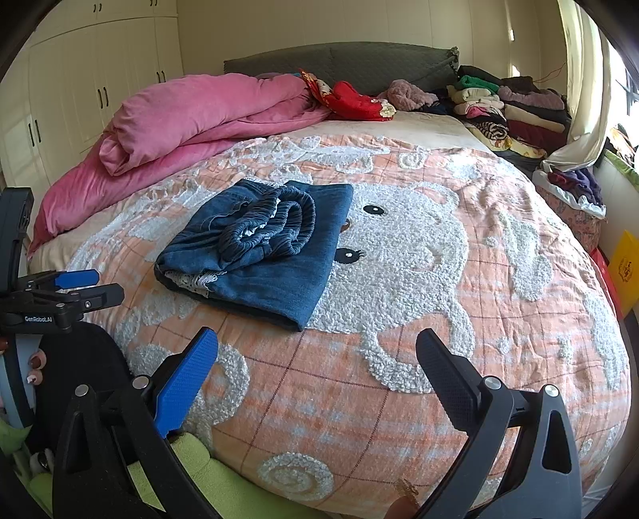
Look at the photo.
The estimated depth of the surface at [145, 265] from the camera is 0.29 meters.
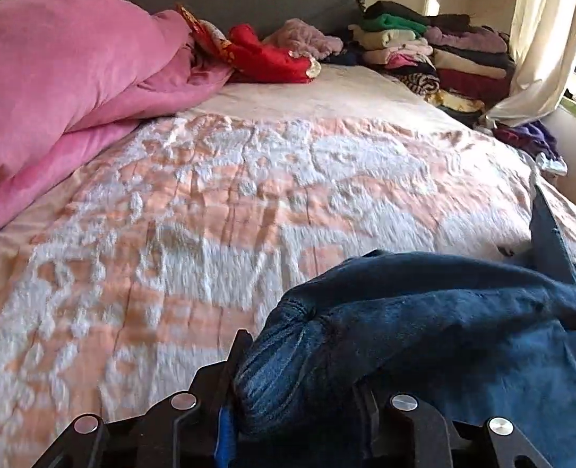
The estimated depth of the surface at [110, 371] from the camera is 0.19 meters.
